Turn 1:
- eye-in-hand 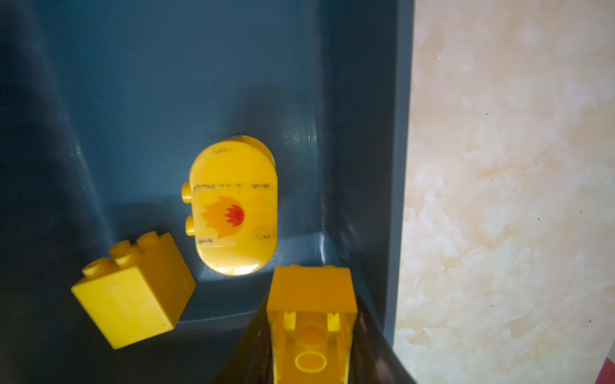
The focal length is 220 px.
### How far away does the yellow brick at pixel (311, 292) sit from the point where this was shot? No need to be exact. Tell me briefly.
It's roughly 0.08 meters from the lens.

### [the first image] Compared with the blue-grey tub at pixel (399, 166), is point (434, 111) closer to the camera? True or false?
False.

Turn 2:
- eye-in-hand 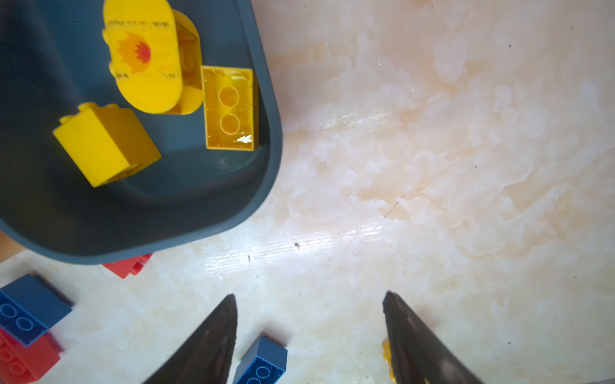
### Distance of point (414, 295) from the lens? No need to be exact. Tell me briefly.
It's about 0.21 meters away.

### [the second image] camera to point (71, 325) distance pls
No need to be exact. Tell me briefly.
It's roughly 0.21 meters from the lens.

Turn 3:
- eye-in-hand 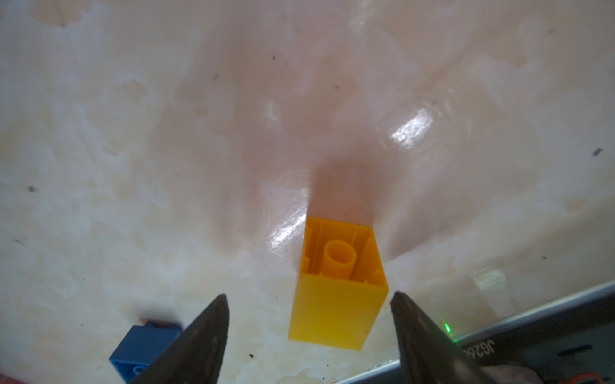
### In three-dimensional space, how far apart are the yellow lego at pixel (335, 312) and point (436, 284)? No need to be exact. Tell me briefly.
My estimate is 0.07 meters.

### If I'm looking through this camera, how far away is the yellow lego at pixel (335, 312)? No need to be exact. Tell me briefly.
Roughly 0.08 meters.

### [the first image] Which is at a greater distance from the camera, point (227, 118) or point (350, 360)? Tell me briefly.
It would be point (227, 118).

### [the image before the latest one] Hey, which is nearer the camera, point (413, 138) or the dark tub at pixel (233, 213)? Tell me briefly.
The dark tub at pixel (233, 213) is closest.

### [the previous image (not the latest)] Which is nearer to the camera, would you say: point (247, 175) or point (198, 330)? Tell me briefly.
That would be point (198, 330).

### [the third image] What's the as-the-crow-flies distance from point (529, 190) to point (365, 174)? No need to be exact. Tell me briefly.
0.07 meters or so.

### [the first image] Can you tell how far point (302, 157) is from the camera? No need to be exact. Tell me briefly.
Looks like 0.13 meters.

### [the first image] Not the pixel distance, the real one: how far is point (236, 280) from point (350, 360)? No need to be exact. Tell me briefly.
Somewhere around 0.09 meters.

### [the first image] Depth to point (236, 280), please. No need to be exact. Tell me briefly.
Its depth is about 0.15 meters.

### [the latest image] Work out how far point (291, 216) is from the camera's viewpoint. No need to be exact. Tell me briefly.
Around 0.10 meters.

